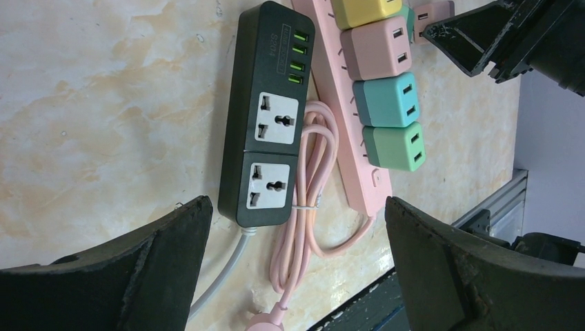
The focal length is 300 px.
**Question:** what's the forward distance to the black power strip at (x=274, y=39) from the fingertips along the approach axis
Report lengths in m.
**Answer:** 0.116 metres

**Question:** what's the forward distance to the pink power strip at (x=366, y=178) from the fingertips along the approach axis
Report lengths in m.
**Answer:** 0.096 metres

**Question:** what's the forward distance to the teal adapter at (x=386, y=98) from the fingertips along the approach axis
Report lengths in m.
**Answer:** 0.112 metres

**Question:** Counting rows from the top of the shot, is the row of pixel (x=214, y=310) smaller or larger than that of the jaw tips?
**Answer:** larger

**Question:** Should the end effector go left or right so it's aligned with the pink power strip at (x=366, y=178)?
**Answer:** right

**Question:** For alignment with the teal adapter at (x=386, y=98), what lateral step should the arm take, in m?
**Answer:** right: 0.071 metres

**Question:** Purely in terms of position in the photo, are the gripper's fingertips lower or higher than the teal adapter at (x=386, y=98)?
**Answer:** lower

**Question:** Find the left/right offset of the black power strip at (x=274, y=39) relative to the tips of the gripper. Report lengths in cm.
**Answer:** left: 1.6 centimetres

